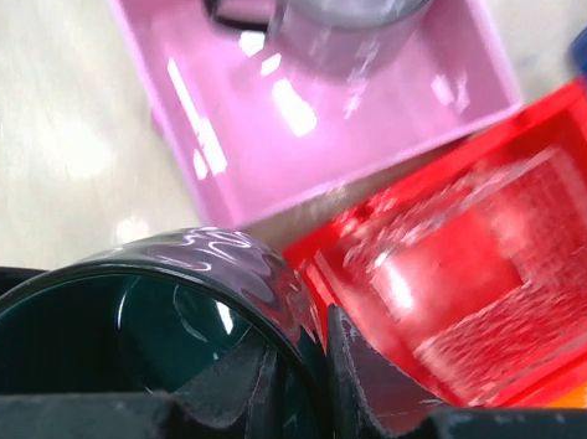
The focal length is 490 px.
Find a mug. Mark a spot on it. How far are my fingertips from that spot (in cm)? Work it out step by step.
Where the fingertips would meet: at (306, 314), depth ≈ 14.9 cm
Mug: at (349, 5), depth ≈ 29.5 cm
Forward = object depth - fingertip depth = 29.5 - 14.9 = 14.6 cm
Right of the fingertips ≈ 2.4 cm
Down from the fingertips ≈ -17.0 cm
Distance = √(forward² + right² + down²) = √(14.6² + 2.4² + (-17.0)²) = 22.5 cm
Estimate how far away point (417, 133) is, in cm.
30.6
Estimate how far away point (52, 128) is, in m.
0.306
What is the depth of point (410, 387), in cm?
8.3
